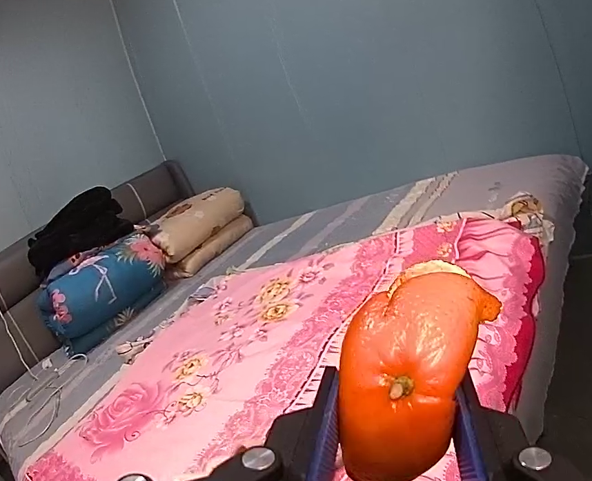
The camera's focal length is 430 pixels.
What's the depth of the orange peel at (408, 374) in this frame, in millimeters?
97 millimeters
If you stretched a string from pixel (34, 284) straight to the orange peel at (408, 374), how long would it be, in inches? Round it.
95 inches
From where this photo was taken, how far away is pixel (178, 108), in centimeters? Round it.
258 centimeters
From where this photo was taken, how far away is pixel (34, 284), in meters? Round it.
1.98 meters
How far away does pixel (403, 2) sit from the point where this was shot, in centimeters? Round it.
148 centimeters
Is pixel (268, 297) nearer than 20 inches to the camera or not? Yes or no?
no
